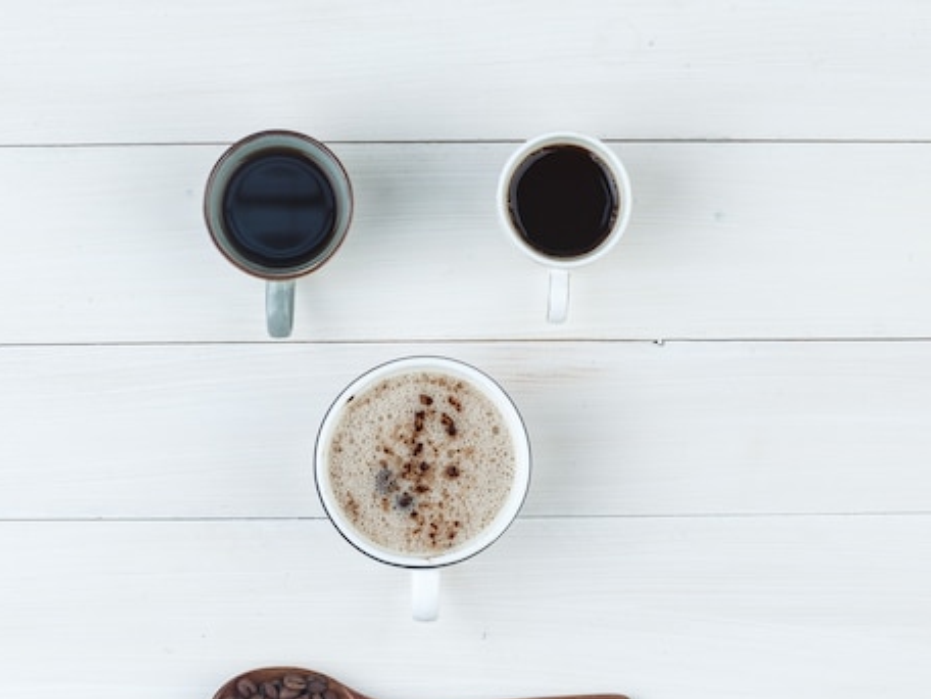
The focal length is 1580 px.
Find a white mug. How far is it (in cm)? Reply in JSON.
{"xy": [435, 467], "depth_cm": 66.3}
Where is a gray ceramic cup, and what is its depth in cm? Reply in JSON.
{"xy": [278, 213], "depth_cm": 65.5}
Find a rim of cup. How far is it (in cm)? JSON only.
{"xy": [507, 417], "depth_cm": 65.6}
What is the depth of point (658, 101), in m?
0.670
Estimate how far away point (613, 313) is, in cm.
67.4
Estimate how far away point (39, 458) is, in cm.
67.9
